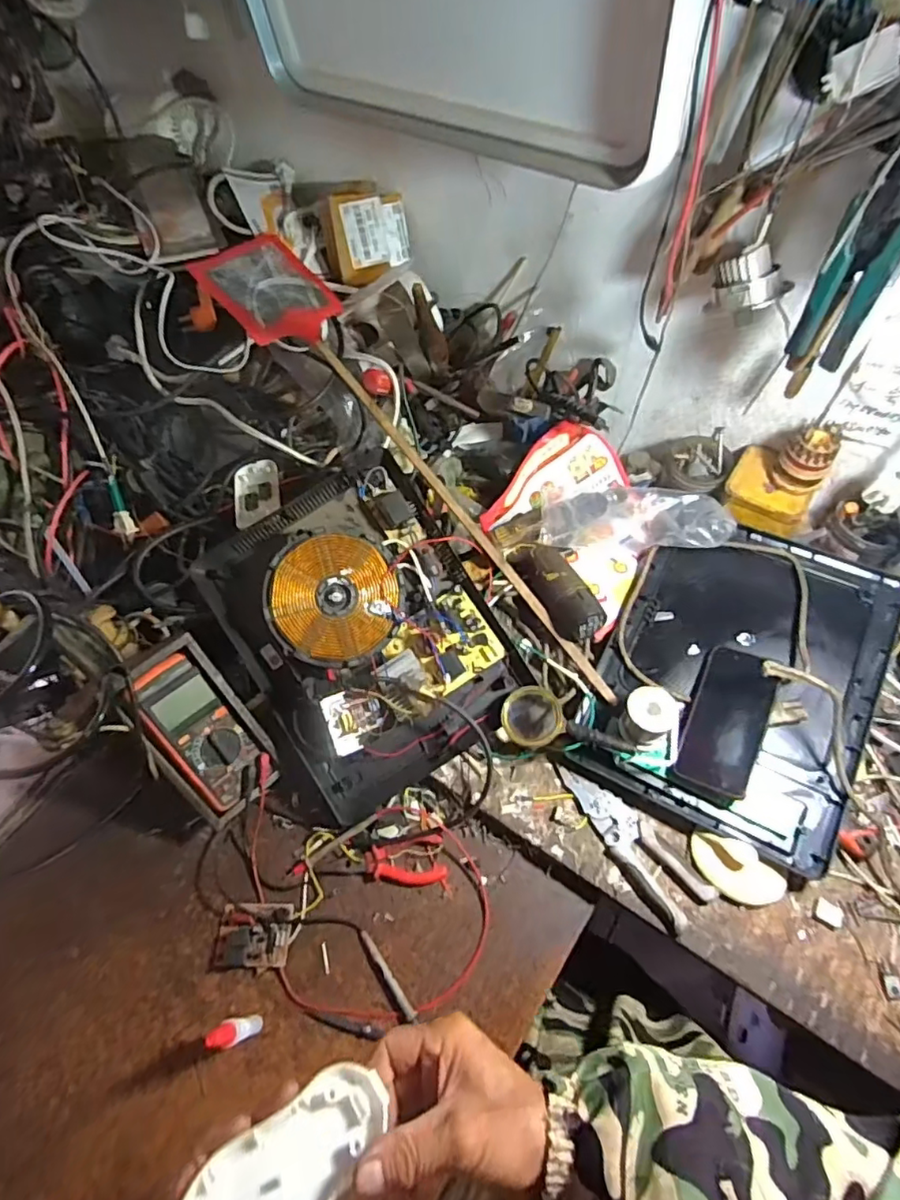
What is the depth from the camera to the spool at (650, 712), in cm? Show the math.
Opposite edges: (619, 716), (679, 716)
Actual span parallel to the image plane ~ 6.7 cm
Apparent span = 679 - 619 = 60 px
Focal length ~ 590 px
Distance = focal length * actual span / apparent span = 590 * 6.7 / 60 = 65.9 cm
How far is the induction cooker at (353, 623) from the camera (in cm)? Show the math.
Opposite edges: (237, 469), (436, 770)
Actual span parallel to the image plane ~ 42.3 cm
Apparent span = sqrt((436 - 237)**2 + (770 - 469)**2) = 361 px
Distance = focal length * actual span / apparent span = 590 * 42.3 / 361 = 69.1 cm
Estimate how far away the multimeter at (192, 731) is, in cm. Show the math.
Opposite edges: (143, 662), (245, 801)
Actual span parallel to the image plane ~ 19.4 cm
Apparent span = sqrt((245 - 143)**2 + (801 - 662)**2) = 172 px
Distance = focal length * actual span / apparent span = 590 * 19.4 / 172 = 66.5 cm
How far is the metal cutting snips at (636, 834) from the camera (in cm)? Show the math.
Opposite edges: (559, 764), (699, 904)
Actual span parallel to the image plane ~ 21.5 cm
Apparent span = sqrt((699 - 559)**2 + (904 - 764)**2) = 198 px
Distance = focal length * actual span / apparent span = 590 * 21.5 / 198 = 64.1 cm
